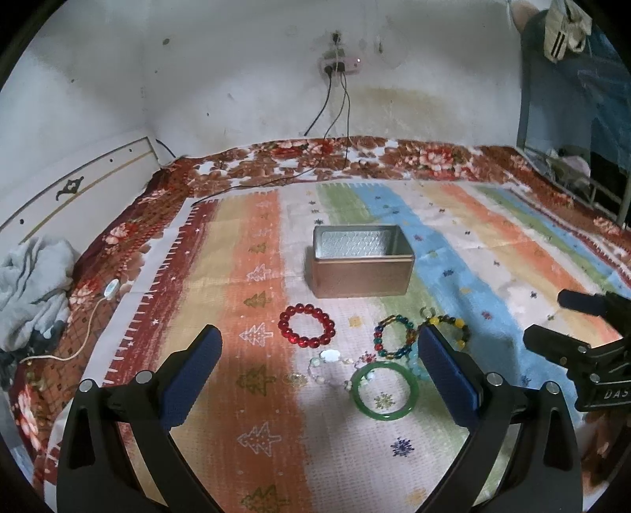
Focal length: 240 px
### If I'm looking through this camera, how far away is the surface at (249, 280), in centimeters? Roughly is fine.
The depth is 39cm.

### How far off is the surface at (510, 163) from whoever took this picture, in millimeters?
That's 909mm.

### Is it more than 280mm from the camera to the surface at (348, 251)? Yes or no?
yes

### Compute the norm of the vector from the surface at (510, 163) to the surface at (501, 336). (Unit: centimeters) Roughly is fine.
~117cm

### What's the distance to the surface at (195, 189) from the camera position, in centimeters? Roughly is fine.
I'd estimate 76cm.

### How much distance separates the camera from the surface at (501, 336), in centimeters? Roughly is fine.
Depth: 25cm.

